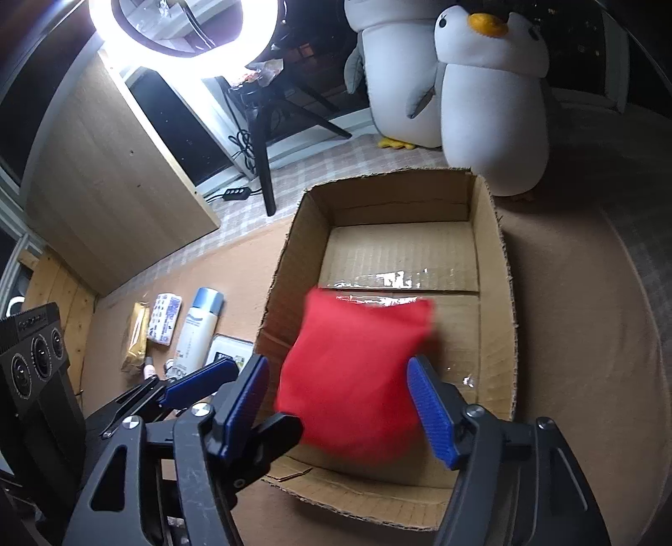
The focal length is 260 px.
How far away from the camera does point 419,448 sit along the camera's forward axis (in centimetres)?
16.2

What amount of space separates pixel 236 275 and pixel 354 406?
248 millimetres

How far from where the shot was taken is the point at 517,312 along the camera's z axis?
180 millimetres

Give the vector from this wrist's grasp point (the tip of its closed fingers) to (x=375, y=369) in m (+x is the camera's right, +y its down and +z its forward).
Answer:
(0.022, 0.011, 0.018)

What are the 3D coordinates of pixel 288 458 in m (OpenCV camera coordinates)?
(-0.043, 0.150, 0.194)

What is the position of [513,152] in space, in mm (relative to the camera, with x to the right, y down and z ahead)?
(158, -123, 167)

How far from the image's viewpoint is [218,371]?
153 millimetres

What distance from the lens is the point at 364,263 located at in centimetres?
25.4

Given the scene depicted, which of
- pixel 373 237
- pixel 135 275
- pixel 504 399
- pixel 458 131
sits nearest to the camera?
pixel 504 399

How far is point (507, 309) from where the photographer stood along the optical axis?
0.134 metres

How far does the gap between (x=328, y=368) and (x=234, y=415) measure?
0.086m

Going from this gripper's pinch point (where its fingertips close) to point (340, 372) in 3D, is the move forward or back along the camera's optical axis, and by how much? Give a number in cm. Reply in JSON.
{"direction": "forward", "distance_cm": 2.3}

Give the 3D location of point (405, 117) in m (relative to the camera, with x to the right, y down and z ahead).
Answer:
(0.088, -0.220, 0.271)

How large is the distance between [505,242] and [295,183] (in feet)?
1.009

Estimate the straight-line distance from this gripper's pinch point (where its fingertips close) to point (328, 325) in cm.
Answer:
3.6

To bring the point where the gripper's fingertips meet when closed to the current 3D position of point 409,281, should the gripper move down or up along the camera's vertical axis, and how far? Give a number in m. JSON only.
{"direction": "up", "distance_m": 0.044}

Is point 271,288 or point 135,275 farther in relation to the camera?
point 135,275

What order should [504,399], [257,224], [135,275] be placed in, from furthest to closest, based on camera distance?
[135,275] → [257,224] → [504,399]

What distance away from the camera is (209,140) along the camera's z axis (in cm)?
38.6

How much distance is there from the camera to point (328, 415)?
0.486ft

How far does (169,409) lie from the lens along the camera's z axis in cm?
12.9

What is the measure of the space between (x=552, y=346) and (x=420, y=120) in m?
0.291

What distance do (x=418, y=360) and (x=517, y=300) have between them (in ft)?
0.474

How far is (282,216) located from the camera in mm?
350

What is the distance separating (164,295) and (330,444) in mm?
329

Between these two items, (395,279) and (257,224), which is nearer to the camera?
(395,279)

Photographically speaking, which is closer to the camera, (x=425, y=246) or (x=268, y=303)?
(x=268, y=303)
